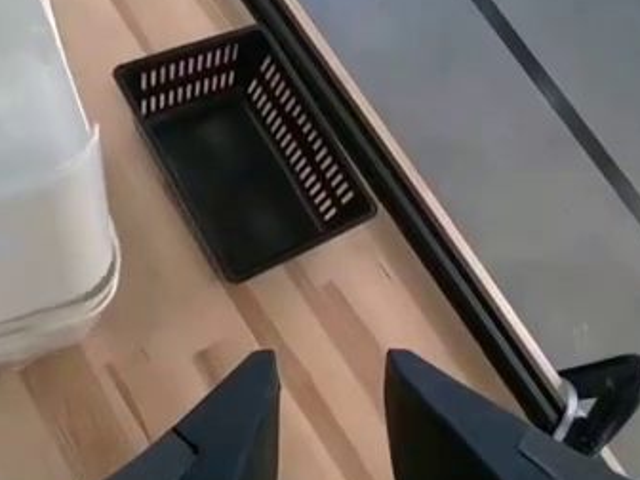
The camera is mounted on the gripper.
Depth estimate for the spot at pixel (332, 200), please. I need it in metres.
Approx. 0.430 metres.

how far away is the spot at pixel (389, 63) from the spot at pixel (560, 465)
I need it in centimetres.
Approx. 172.1 centimetres.

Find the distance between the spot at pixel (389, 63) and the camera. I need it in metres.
Approx. 1.707 metres.

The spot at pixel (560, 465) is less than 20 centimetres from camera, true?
Yes.

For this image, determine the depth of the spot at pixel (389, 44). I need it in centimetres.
Approx. 173.4 centimetres.

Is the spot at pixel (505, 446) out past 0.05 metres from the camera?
Yes.

